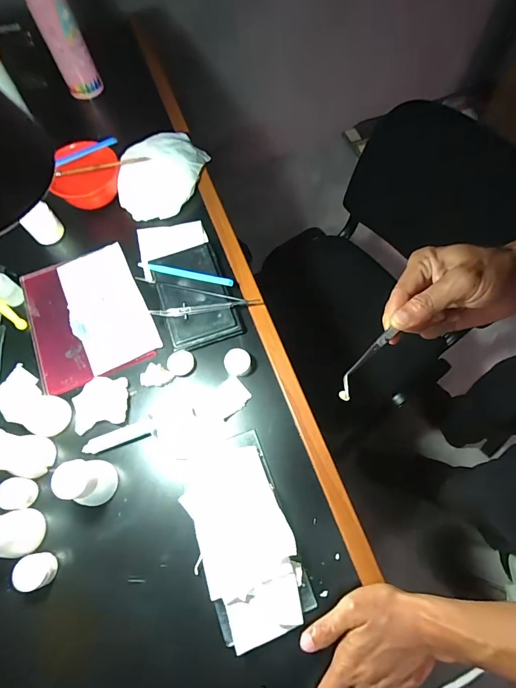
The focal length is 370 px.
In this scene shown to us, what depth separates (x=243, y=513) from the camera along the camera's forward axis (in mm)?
412

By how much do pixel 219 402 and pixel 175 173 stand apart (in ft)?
1.242

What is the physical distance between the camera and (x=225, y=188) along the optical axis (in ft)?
5.809

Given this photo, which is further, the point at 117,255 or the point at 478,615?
the point at 117,255

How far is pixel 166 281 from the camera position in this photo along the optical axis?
20.57 inches

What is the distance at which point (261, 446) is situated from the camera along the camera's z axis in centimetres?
44.8

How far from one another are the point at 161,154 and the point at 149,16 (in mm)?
1054

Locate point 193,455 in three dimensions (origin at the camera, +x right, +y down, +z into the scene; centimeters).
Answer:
(-7.8, 13.6, 44.2)

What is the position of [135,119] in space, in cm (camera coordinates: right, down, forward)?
(-26.8, -49.2, 83.3)

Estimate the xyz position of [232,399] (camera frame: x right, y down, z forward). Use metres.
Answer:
(-0.032, 0.072, 0.473)

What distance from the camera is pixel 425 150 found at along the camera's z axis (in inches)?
30.94

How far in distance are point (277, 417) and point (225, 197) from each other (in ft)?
5.055

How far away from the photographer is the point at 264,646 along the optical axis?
356 mm

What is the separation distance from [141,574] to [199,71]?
1.734 m

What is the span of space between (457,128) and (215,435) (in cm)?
77.4

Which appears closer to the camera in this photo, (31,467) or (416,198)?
(31,467)

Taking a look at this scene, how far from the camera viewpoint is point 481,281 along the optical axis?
0.281 metres

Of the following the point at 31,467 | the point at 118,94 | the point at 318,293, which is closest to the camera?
the point at 31,467

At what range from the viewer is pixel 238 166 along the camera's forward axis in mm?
1792

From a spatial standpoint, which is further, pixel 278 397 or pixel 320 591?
pixel 278 397

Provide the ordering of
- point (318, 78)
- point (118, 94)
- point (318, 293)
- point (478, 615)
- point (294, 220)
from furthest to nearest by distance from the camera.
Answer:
point (294, 220) → point (318, 78) → point (318, 293) → point (118, 94) → point (478, 615)

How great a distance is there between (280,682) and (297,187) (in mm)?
1839

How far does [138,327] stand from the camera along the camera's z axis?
0.510 metres
